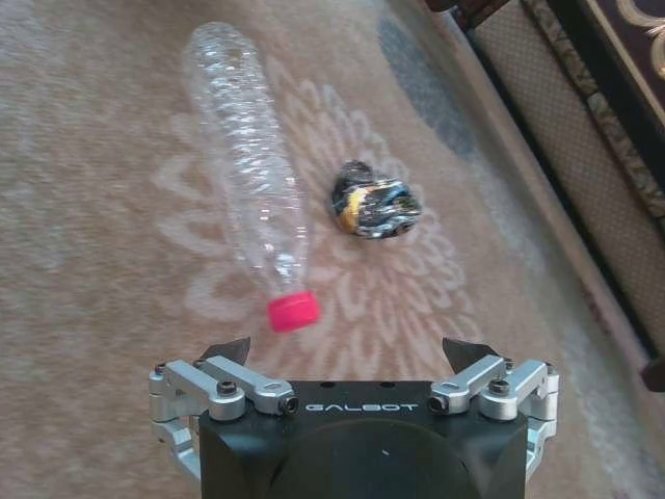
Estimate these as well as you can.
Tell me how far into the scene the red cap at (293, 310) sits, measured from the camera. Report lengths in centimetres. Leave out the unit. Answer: 24.4
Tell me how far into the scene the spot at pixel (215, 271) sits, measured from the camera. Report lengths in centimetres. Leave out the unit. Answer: 26.5
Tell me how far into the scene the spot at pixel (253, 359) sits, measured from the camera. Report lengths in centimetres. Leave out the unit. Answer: 25.7
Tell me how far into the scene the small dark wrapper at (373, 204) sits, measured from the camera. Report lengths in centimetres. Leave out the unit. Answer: 40.0
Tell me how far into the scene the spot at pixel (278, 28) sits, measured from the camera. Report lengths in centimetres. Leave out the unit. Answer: 49.2
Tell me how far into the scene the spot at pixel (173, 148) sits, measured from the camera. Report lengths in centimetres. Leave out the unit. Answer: 28.4
